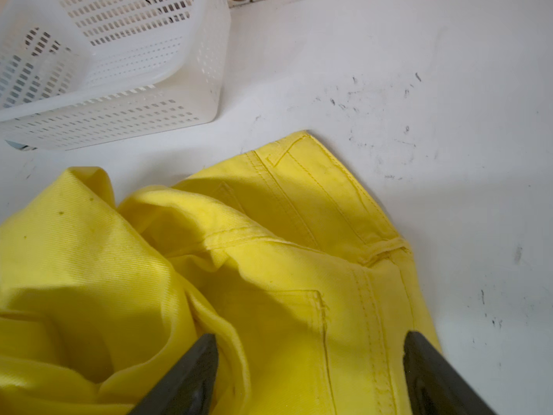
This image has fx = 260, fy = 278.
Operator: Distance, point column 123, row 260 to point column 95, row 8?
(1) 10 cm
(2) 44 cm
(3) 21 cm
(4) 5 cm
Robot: 2
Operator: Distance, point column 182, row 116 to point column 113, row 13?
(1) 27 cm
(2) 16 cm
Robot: 1
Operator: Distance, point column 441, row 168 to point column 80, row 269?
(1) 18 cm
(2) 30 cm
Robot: 2
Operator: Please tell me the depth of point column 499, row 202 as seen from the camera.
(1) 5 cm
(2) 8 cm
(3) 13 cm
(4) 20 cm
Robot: 4
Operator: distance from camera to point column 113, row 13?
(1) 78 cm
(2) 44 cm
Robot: 2
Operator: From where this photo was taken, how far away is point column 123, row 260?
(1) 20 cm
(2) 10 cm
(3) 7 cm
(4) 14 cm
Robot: 1
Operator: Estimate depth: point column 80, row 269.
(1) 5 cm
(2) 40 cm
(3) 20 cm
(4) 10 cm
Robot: 3
